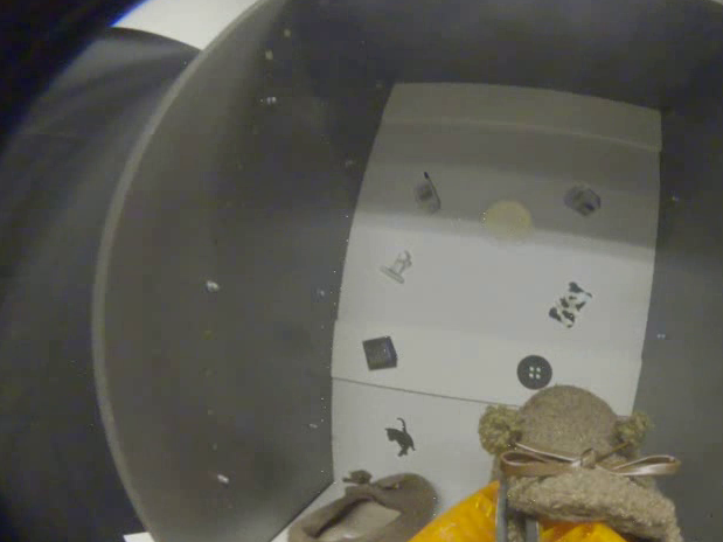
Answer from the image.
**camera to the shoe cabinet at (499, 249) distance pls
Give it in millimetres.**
375

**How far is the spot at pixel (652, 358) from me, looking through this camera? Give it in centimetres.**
26.9

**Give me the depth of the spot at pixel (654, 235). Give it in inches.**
12.2

